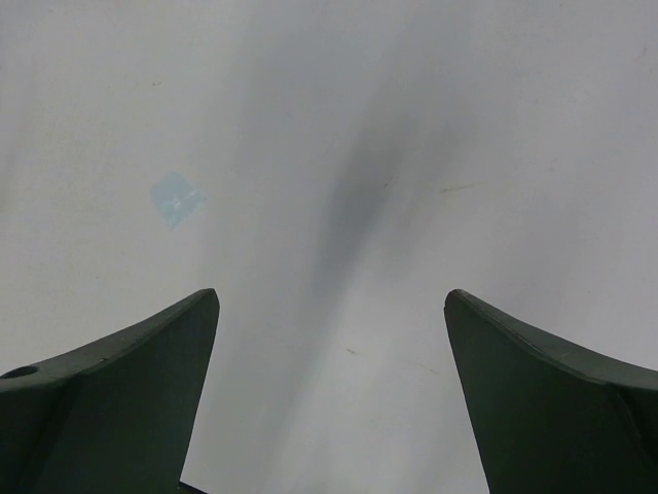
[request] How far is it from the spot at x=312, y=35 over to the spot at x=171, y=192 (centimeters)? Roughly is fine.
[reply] Roughly 15 cm.
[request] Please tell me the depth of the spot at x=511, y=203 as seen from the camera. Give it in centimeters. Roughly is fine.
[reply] Roughly 28 cm.
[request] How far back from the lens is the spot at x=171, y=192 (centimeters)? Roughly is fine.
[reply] Roughly 29 cm.
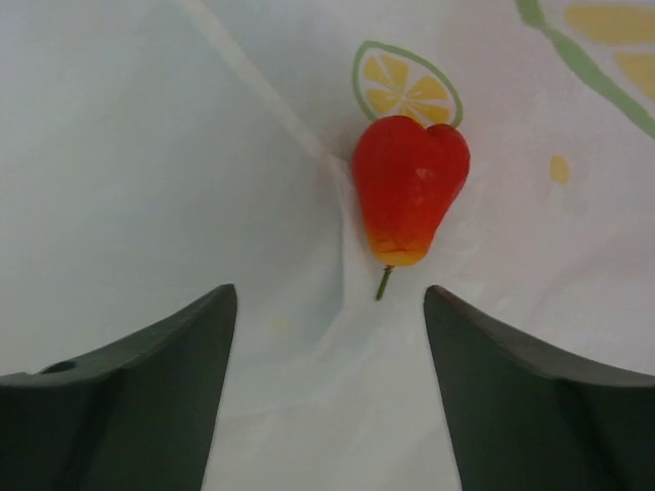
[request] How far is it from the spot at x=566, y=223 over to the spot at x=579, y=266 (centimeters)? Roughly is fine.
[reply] Roughly 4 cm.
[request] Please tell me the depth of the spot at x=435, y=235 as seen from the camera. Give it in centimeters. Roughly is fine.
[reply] Roughly 27 cm.
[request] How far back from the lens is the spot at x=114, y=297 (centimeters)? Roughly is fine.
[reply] Roughly 18 cm.
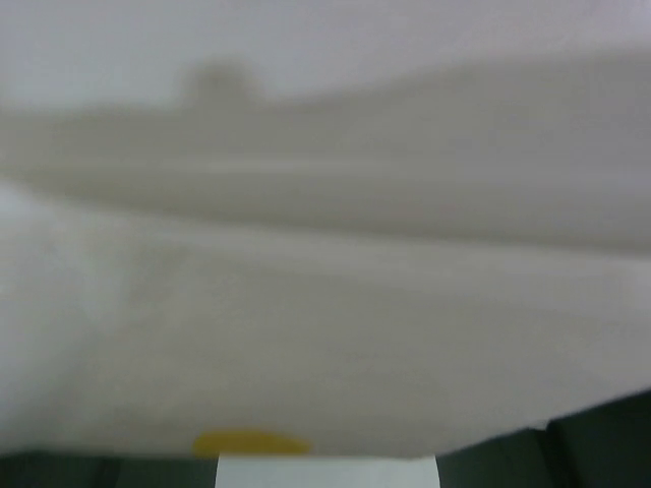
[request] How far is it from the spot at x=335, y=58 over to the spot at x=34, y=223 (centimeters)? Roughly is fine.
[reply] Roughly 13 cm.
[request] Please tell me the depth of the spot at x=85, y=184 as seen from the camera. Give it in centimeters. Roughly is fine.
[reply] Roughly 13 cm.
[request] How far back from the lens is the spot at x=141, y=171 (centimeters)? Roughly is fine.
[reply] Roughly 14 cm.
